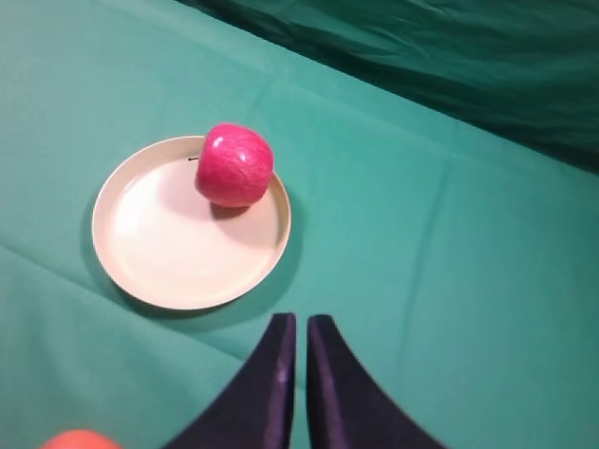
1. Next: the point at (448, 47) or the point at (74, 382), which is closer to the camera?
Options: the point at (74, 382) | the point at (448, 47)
the point at (74, 382)
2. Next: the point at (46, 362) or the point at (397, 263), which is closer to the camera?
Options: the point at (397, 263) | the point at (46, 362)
the point at (46, 362)
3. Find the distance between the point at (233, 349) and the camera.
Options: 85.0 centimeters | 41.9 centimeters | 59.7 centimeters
41.9 centimeters
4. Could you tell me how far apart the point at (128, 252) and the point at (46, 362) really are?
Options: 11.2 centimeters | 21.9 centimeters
11.2 centimeters
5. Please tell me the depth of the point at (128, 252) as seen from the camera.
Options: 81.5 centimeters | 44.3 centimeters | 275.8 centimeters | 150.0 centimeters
44.3 centimeters
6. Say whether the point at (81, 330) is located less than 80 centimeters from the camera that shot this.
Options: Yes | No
Yes
